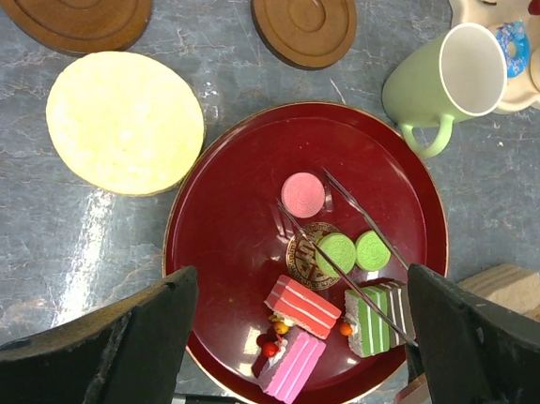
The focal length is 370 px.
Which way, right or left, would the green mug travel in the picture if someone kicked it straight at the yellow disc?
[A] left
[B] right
A

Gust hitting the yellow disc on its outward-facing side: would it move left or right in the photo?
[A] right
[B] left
A

